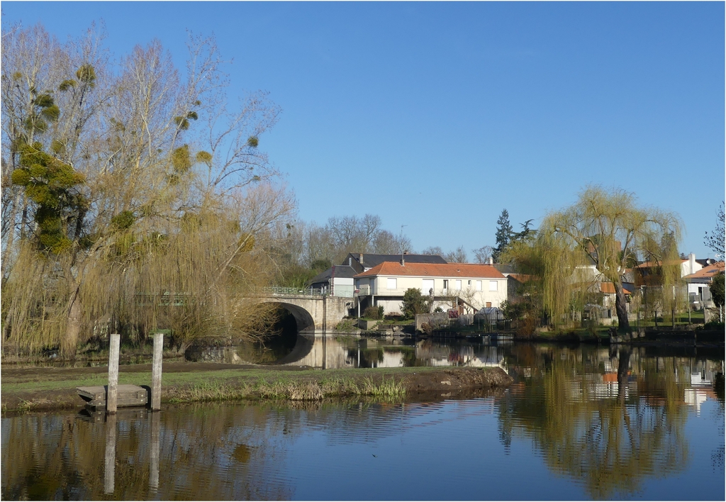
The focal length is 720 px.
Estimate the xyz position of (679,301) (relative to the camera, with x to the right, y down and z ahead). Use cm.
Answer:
(1731, 277, 3928)

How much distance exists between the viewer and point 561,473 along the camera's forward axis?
11531 millimetres

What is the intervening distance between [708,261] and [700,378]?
59383 mm

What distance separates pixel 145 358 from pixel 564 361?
58.0 ft

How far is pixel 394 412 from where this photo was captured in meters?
16.6

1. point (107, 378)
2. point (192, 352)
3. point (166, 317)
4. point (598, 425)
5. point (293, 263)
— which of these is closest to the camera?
point (598, 425)

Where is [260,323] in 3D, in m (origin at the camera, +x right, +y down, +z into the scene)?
(-4.96, 3.52, 34.78)

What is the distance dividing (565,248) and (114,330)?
981 inches

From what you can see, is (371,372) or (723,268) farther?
(723,268)

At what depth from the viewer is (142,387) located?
17.1 m

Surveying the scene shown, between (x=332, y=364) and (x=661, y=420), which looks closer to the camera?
(x=661, y=420)

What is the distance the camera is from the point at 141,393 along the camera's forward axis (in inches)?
651

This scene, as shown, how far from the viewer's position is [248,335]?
33.9 m

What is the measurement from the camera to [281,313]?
220ft

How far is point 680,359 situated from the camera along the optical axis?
31359mm

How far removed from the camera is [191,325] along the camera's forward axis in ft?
99.9

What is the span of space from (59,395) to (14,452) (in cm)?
467

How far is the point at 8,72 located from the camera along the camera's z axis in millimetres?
27297

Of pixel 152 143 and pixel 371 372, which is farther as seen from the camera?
pixel 152 143

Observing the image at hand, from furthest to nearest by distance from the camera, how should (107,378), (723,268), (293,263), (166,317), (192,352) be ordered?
1. (293,263)
2. (723,268)
3. (192,352)
4. (166,317)
5. (107,378)

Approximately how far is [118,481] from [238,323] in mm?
21549

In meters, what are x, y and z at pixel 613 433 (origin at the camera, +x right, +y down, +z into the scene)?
(5.02, 3.65, 14.38)

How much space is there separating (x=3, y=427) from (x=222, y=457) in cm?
497
